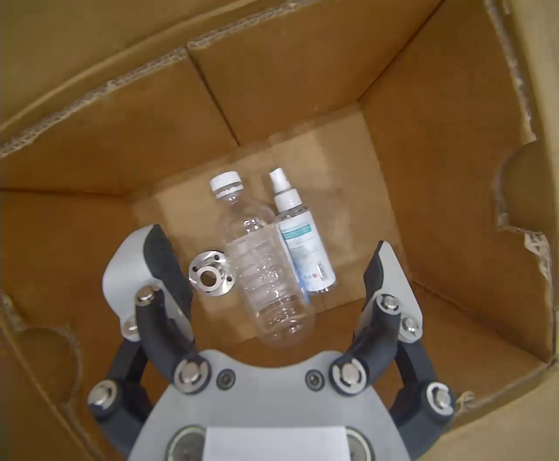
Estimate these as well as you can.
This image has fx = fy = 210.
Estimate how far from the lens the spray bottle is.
~19.5 centimeters
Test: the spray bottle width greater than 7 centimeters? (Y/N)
N
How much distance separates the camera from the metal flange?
~23.5 centimeters
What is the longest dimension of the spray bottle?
~12.7 centimeters
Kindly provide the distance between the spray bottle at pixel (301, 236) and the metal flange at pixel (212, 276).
~11.3 centimeters
